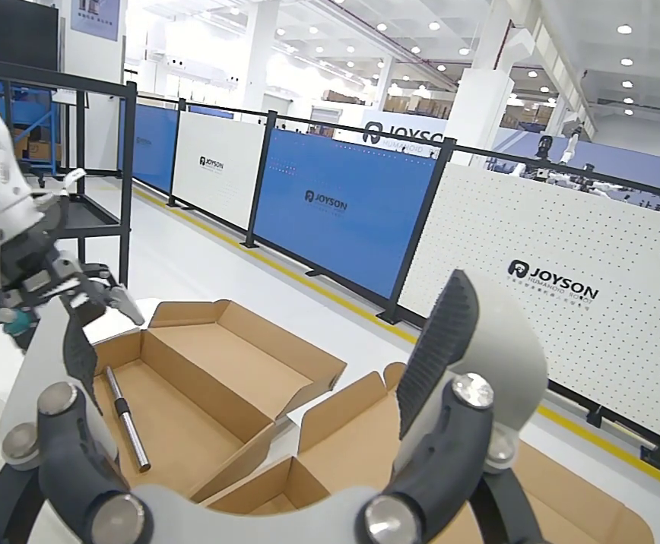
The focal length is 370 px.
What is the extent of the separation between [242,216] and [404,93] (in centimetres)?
422.6

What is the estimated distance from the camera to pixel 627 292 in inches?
60.05

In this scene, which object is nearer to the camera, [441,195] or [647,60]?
[441,195]

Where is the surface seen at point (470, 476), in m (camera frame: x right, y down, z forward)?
(0.026, 0.039, 0.074)

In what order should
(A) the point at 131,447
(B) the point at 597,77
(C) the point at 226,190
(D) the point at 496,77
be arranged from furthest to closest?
(B) the point at 597,77, (D) the point at 496,77, (C) the point at 226,190, (A) the point at 131,447

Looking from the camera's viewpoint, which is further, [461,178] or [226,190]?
[226,190]

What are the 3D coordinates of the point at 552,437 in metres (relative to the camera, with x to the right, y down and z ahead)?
(0.873, 0.661, 1.582)

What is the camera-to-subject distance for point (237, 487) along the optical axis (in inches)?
15.10

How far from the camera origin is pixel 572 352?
1651 millimetres

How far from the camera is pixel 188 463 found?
1.580 ft

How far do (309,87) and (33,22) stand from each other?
4.018 meters

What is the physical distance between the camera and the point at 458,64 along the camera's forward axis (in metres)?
5.833

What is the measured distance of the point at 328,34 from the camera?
537.4cm

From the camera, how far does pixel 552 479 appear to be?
0.475 m

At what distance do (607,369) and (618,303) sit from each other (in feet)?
0.876

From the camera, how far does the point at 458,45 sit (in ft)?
18.195

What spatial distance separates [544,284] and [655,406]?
583mm

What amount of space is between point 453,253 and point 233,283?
1213 millimetres

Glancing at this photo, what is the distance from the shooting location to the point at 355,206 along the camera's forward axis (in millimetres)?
2242

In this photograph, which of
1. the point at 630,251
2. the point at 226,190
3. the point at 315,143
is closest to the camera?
the point at 630,251

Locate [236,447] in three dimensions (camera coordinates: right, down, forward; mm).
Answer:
(-138, 260, 531)

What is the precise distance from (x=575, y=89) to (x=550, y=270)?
5.682 m

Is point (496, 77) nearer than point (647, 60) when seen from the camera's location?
Yes
